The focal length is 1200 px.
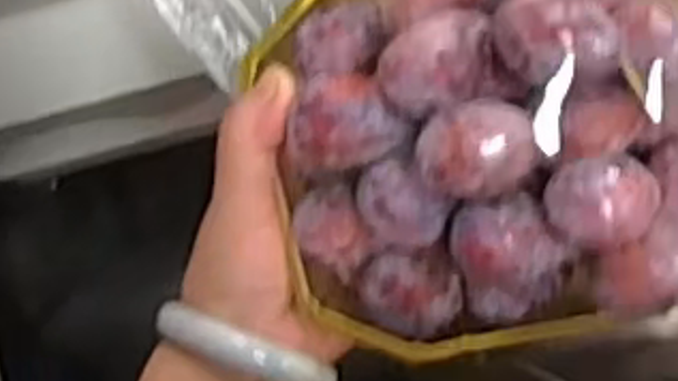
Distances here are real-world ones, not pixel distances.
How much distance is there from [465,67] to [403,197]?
1.84 inches

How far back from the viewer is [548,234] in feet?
1.27

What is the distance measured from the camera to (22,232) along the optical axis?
4.740 ft

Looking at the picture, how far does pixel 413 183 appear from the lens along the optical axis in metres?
0.39

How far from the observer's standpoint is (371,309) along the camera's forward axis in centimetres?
42.1

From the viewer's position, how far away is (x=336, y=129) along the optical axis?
0.39 meters

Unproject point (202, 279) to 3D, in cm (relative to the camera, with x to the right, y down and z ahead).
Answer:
(-5.0, 3.2, 43.5)

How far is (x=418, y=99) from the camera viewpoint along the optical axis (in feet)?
1.26

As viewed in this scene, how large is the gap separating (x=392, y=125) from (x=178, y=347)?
0.12 meters

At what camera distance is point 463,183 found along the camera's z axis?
0.38 m

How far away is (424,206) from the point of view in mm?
399

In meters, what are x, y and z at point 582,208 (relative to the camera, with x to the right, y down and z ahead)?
(0.075, 0.006, 0.379)

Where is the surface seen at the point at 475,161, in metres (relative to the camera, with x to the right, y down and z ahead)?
(0.042, -0.009, 0.376)

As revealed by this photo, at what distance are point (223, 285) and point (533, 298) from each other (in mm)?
110

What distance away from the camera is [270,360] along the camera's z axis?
438 millimetres

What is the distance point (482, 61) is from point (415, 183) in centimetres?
4.4

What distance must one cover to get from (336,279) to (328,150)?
59mm

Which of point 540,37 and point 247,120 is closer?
point 540,37

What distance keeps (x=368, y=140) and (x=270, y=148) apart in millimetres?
41
